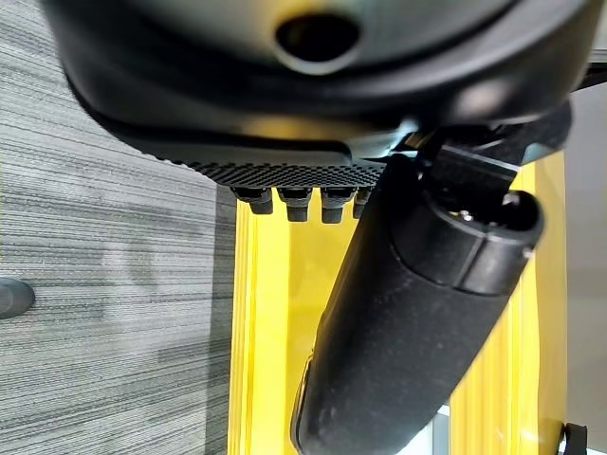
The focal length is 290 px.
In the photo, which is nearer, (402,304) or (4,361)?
(402,304)

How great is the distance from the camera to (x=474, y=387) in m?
0.257

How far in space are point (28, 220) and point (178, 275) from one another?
0.258 m

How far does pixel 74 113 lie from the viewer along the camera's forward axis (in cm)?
51.1

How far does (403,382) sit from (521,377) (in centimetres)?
24.3

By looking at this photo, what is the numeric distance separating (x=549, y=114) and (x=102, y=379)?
2.300 feet

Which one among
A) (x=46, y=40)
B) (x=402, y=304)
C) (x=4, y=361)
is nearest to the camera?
(x=402, y=304)

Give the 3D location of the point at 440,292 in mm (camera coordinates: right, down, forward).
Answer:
(27, 12, 62)

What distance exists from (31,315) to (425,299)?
637mm

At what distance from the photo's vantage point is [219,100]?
0.051 meters

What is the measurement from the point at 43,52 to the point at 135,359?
22.55 inches

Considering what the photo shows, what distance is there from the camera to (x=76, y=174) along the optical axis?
512 millimetres

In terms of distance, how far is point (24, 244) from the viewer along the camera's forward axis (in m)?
0.461

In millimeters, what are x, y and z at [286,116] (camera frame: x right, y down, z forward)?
(-5, -23, 53)

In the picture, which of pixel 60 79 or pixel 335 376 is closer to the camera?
pixel 335 376

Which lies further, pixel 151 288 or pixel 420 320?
pixel 151 288

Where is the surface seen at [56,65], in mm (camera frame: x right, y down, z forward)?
(-453, -301, 495)

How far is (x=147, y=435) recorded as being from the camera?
1.879 feet

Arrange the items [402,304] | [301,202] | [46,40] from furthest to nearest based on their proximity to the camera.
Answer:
[46,40] > [301,202] > [402,304]

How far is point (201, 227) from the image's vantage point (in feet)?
2.189

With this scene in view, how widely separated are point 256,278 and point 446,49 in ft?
1.652

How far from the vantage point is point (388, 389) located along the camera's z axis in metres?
0.078

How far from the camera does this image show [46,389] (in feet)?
1.544
